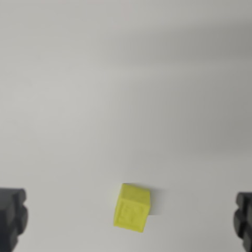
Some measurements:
Q: From this vantage point, how far off is the point at (75, 245)?
A: The point at (75, 245) sits about 53.7 centimetres away.
Q: How far away from the viewer does the yellow cube seen at (132, 208) sit?
A: Roughly 45.5 centimetres.
Q: Estimate how far the yellow cube seen at (132, 208) lies from the point at (49, 18) in the physical scene.
A: I'd say 34.6 centimetres.
Q: Distance of the point at (198, 144) from the lens?
A: Its depth is about 47.7 centimetres.
Q: is the camera less than 29 centimetres away from the point at (84, 161)
Reply YES or NO.
A: NO
Q: Find the real distance, not the image one, between the point at (125, 12) and the point at (75, 245).
A: roughly 44.6 centimetres
